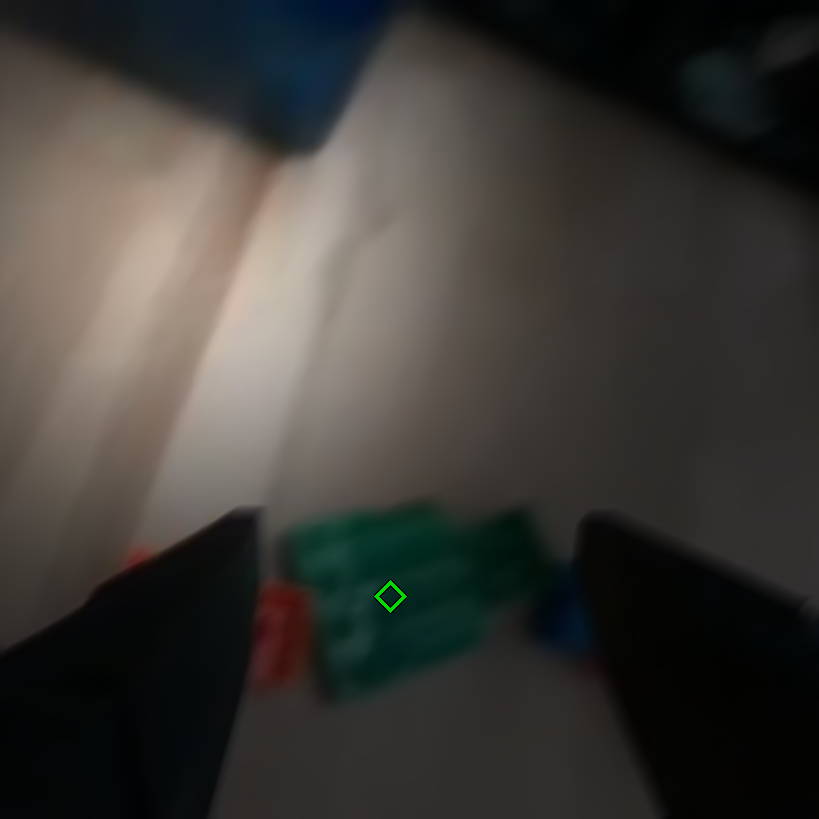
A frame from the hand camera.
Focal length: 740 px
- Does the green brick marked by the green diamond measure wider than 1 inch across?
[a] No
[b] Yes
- b
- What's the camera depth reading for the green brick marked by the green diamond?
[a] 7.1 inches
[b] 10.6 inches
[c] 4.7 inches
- b
